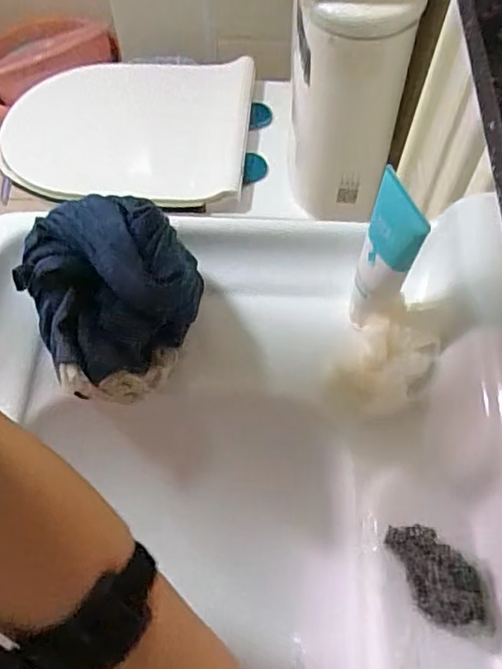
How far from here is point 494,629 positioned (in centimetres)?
41.4

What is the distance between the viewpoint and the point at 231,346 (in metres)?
0.55

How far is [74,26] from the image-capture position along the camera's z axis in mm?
1792

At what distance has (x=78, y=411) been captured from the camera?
547mm

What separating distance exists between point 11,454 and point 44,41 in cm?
193.7

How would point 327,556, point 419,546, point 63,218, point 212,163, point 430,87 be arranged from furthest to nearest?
point 212,163 > point 430,87 > point 327,556 > point 63,218 > point 419,546

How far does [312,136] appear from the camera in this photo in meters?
0.95

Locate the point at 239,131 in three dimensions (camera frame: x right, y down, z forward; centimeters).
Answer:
(-2.5, -45.0, 131.4)

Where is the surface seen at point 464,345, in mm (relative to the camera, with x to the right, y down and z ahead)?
(172, 9, 477)

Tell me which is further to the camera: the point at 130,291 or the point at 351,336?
the point at 351,336

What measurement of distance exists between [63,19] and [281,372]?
1712mm

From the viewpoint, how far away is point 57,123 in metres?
1.40

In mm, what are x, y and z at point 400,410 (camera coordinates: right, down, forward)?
(126, 64, 500)

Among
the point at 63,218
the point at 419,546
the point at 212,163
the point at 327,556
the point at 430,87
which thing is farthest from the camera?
the point at 212,163

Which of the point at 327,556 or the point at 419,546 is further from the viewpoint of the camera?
the point at 327,556

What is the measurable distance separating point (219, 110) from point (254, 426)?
93.5cm

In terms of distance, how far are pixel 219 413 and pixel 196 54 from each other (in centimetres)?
150.0

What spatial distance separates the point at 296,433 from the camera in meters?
0.53

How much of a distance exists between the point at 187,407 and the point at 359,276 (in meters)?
0.19

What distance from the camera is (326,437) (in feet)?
1.71

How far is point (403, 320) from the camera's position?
0.51 metres

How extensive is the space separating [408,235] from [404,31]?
42.8 cm
